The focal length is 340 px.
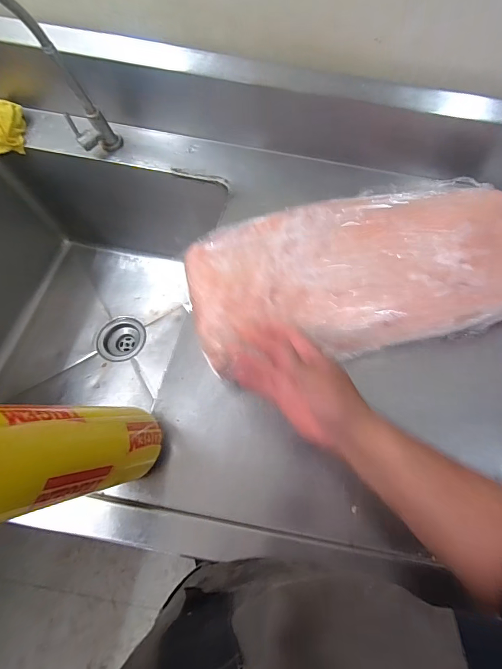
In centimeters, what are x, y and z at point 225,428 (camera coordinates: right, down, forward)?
(-2.7, 12.7, 49.2)

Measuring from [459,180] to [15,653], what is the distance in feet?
5.518

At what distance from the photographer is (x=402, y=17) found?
468 mm

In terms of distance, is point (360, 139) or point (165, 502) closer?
point (165, 502)

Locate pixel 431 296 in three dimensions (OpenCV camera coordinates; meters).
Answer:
(0.263, -0.057, 0.457)

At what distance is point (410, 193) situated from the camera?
0.525 metres

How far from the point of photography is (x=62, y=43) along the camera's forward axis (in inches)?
21.00

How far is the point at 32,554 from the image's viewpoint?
123.1 cm

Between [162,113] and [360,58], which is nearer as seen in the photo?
[360,58]

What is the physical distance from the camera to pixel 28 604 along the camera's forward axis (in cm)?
119.2

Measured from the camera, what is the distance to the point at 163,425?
1.645 feet

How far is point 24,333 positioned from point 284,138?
0.765 metres

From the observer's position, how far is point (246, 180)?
65.1 centimetres

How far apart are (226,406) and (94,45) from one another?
58.6 cm

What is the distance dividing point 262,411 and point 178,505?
153 millimetres

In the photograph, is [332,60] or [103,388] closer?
[332,60]

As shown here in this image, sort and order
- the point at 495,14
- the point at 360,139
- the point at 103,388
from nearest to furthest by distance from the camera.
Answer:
the point at 495,14 < the point at 360,139 < the point at 103,388

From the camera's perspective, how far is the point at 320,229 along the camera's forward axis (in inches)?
20.79

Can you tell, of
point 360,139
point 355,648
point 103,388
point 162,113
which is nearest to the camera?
point 355,648

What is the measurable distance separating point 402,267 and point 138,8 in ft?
1.991

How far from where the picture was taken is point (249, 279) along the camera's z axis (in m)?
0.508

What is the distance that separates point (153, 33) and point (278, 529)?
0.797 meters

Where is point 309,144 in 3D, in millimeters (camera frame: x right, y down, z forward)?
(129, -400, 682)
